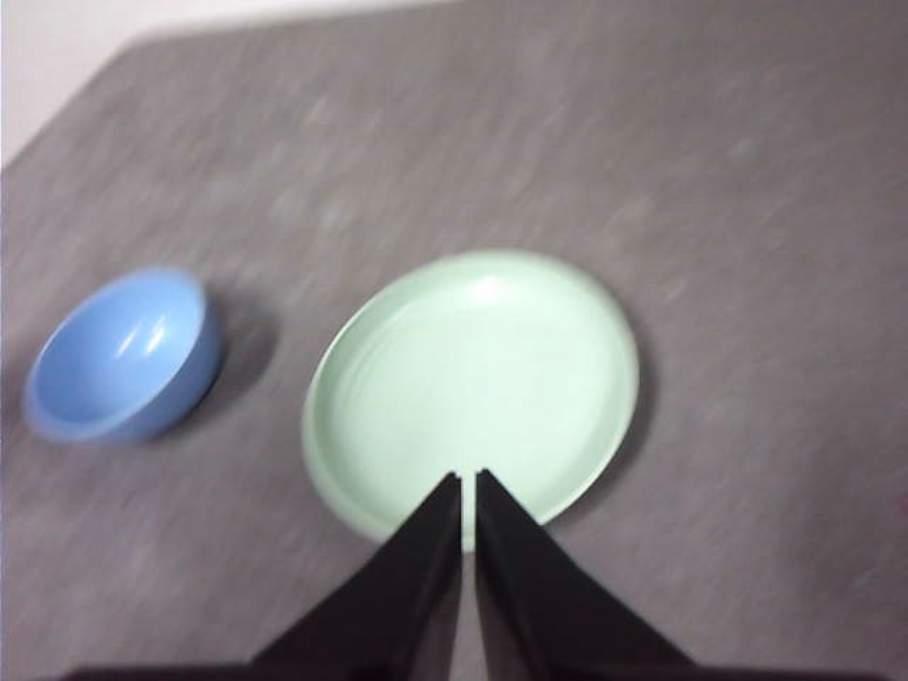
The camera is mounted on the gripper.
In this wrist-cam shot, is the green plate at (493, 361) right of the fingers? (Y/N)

Y

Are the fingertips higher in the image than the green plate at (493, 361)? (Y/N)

N

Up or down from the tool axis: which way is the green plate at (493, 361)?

down

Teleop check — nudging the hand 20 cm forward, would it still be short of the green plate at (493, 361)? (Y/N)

Y

